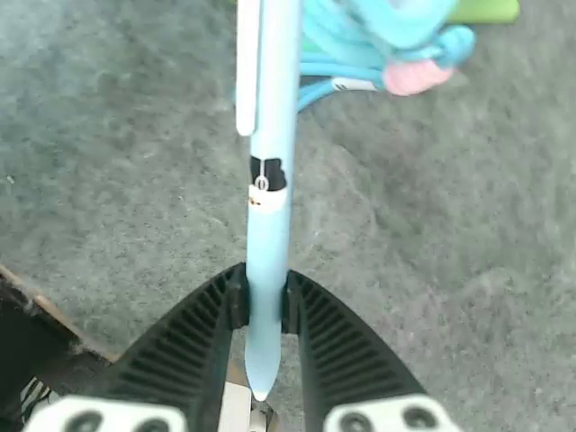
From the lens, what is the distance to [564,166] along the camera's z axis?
0.815ft

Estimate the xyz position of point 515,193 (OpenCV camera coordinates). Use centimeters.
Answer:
(14.2, -1.1, 25.1)

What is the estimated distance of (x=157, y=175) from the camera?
0.236m

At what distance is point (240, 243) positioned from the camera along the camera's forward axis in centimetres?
24.8

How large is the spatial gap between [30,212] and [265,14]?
20.7 cm

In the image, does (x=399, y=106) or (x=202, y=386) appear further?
(x=399, y=106)

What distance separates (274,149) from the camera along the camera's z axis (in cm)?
10.8

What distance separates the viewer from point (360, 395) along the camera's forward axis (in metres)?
0.084

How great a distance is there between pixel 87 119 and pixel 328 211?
146mm

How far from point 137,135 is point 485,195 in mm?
209

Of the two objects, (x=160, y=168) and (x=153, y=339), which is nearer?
(x=153, y=339)

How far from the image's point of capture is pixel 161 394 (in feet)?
0.269

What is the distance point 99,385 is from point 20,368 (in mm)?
215

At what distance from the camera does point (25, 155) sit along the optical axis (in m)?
0.230

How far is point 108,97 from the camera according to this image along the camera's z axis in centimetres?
22.5

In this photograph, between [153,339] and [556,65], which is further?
[556,65]

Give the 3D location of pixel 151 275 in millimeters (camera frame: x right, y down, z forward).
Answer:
(-81, 39, 251)

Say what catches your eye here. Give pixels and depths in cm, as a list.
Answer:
- blue pen (271, 135): 10.7 cm
